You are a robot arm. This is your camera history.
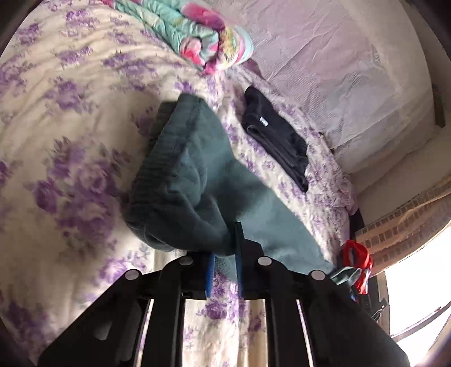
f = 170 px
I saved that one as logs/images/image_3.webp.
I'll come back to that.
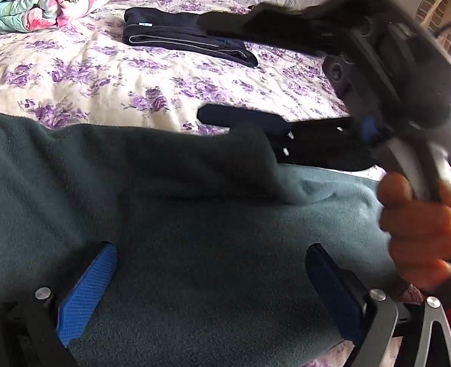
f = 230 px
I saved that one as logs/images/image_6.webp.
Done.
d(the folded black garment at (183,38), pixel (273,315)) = 43.0 centimeters
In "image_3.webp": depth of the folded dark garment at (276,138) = 37.8 centimeters
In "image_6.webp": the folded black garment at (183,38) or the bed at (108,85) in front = the bed
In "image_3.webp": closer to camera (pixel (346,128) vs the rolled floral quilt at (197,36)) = the rolled floral quilt at (197,36)
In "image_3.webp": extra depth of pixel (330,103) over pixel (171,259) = 47.0 centimeters
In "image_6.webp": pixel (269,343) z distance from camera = 8.7 centimeters
